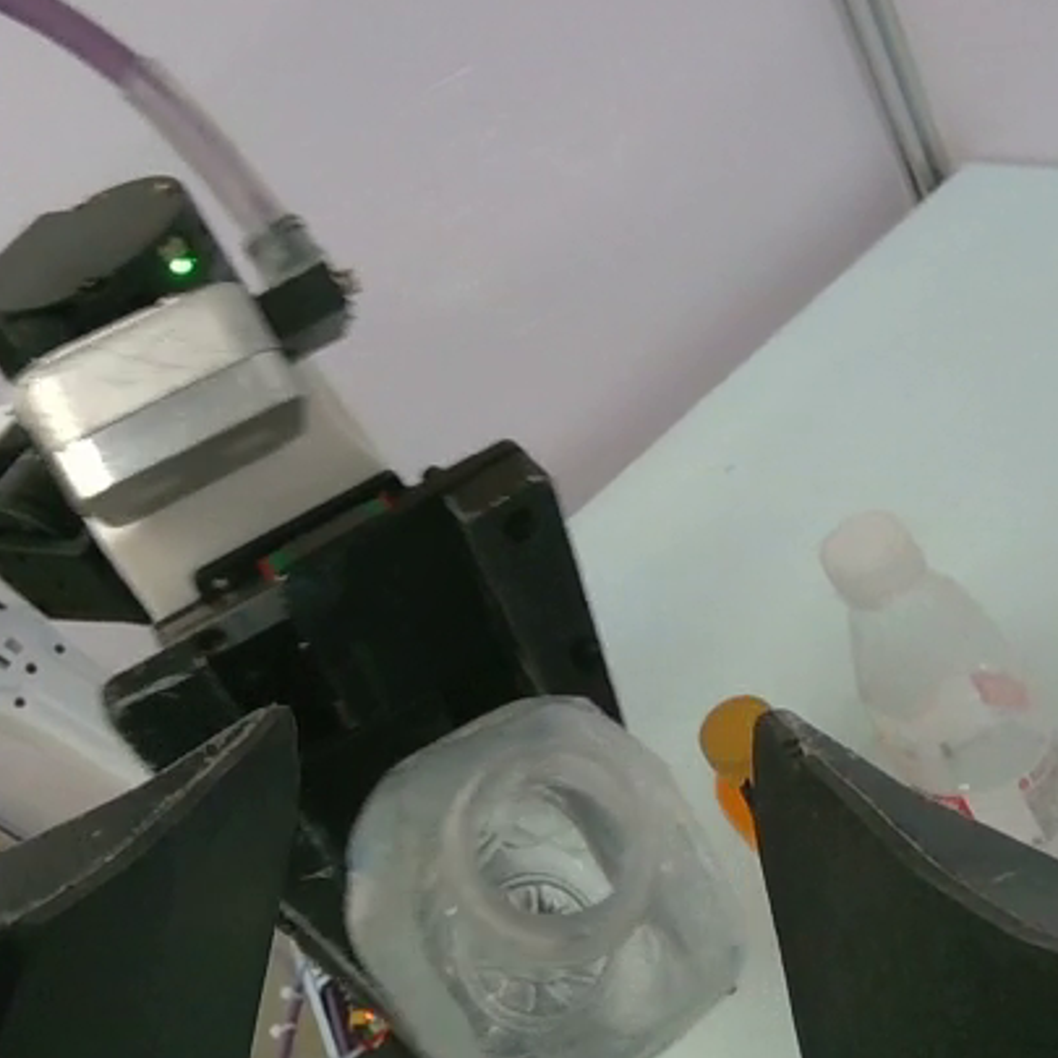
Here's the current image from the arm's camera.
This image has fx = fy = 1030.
**Question:** If this image were projected onto a see-through screen, is the white cap at (x=871, y=555) on the left or right for viewers behind the screen? Answer in JSON.
**Answer:** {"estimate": "left"}

**Question:** Of the left or right border of the picture, which does the white cap at (x=871, y=555) sit nearer to? Answer in JSON.
**Answer:** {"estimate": "right"}

